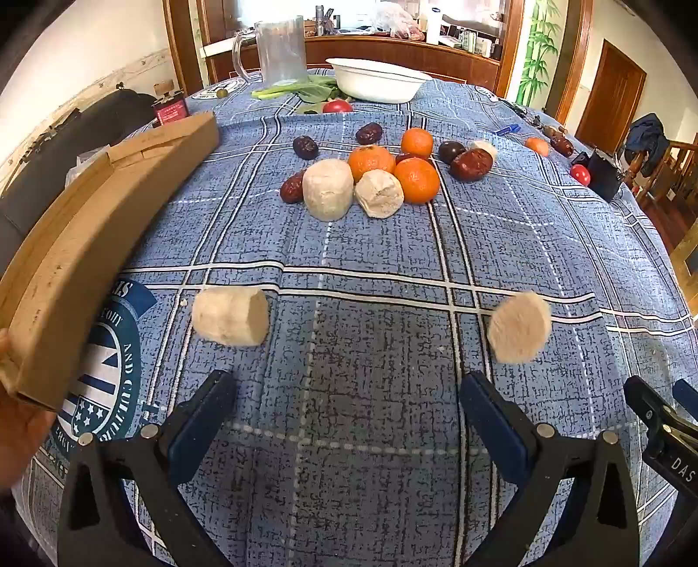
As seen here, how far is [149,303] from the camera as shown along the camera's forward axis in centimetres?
13.1

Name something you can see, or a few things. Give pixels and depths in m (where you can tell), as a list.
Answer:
- white bowl (377, 80): 0.256 m
- blue plaid tablecloth (371, 270): 0.144 m
- tilted cardboard box (87, 244)

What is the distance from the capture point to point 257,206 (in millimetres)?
174

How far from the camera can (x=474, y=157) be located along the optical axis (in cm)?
18.5

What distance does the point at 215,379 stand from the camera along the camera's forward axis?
0.094 meters

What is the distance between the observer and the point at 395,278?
141mm

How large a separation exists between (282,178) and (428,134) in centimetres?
12.8

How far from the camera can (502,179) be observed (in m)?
0.204

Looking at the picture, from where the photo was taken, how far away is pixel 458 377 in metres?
0.112

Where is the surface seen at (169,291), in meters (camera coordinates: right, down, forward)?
(-0.107, -0.002, 0.136)

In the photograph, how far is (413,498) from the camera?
8.2 cm

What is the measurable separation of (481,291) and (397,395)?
0.076 m

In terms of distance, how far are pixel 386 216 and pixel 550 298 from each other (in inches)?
4.73

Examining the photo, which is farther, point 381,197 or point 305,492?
point 381,197

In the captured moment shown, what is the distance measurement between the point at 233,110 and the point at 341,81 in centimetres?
16.7

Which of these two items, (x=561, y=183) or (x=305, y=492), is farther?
(x=561, y=183)

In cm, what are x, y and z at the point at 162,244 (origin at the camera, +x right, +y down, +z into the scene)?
(-13.4, -3.5, 15.8)

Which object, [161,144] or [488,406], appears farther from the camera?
[161,144]
